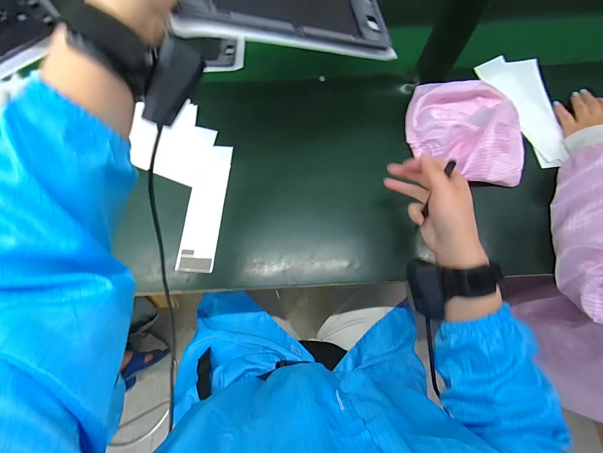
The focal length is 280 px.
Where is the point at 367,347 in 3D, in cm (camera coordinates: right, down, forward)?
(12.0, 22.1, 51.2)

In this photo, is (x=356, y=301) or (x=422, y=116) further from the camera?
(x=356, y=301)

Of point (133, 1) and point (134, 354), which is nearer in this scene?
point (133, 1)

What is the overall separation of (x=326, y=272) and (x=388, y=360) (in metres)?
0.231

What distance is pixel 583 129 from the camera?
1.564 feet

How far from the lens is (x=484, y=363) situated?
309 millimetres

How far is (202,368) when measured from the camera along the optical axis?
19.54 inches

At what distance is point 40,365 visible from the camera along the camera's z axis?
171 millimetres

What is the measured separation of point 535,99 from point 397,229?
35.0 cm

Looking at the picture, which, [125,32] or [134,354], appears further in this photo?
[134,354]

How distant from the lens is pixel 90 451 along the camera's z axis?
0.189m

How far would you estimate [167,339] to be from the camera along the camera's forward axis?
106.7 centimetres

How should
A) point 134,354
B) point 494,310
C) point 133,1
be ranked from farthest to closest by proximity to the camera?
point 134,354, point 494,310, point 133,1

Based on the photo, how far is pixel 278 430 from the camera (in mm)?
236

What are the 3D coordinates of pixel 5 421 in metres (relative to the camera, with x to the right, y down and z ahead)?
(-0.160, 0.105, 0.151)

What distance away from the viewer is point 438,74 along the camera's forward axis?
495 mm

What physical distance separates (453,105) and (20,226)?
0.610 metres

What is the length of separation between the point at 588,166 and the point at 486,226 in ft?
0.551

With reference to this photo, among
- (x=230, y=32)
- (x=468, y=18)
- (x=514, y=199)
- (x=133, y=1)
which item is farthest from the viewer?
(x=514, y=199)

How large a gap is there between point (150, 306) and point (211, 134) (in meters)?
0.727

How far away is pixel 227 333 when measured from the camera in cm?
51.9

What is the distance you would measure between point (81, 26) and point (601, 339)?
0.748 m

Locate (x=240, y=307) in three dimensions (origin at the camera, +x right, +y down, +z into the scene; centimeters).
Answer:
(-12.4, 16.5, 57.2)
